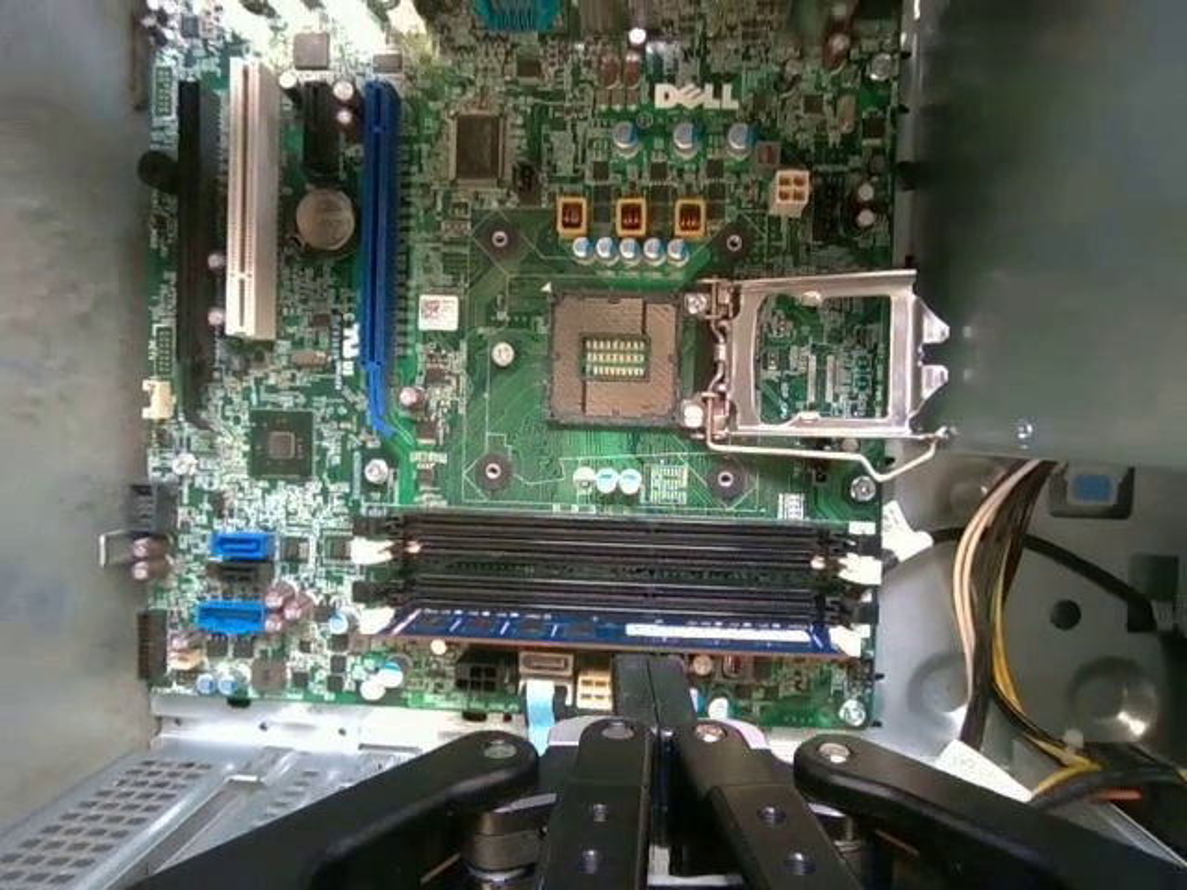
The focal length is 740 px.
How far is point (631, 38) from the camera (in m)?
0.223
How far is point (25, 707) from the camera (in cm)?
20.8
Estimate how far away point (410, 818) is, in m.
0.091
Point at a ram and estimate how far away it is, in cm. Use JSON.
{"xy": [612, 633], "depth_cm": 21.9}
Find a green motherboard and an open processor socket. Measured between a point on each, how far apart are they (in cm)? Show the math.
Green motherboard: pixel (503, 243), depth ≈ 23.8 cm
Open processor socket: pixel (612, 355), depth ≈ 23.6 cm
Gap in the image plane ≈ 5.1 cm
Depth gap = 23.8 - 23.6 = 0.2 cm
Total distance = √(gap in the image plane² + depth gap²) = √(5.1² + 0.2²) = 5.1 cm
